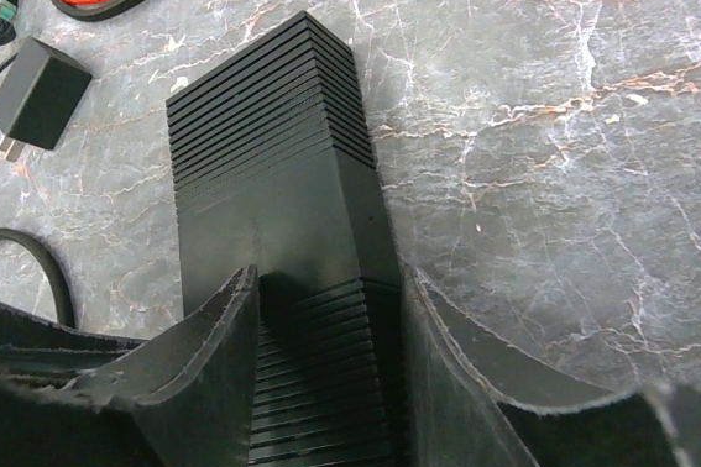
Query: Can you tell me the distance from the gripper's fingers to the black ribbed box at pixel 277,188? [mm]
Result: 31
